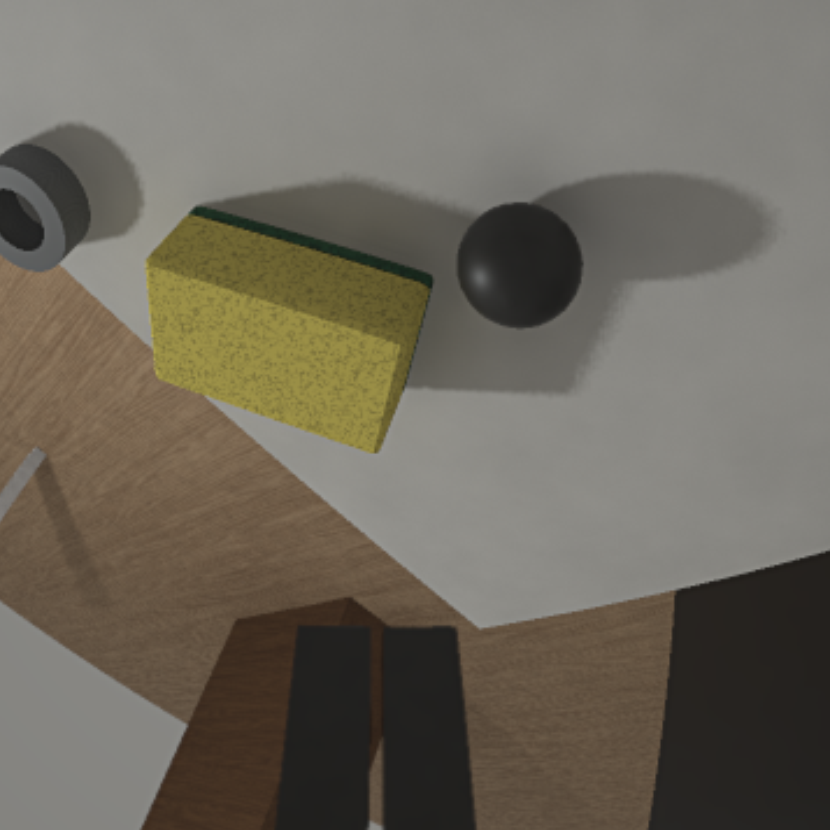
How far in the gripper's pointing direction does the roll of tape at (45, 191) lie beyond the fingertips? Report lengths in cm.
18.1

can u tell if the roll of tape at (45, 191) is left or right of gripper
left

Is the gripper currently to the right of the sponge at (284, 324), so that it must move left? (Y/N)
Y

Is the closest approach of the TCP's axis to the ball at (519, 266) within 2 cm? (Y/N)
N

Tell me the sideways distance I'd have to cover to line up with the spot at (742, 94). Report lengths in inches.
right: 4.1

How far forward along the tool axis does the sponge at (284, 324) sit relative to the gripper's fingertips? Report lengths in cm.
13.9

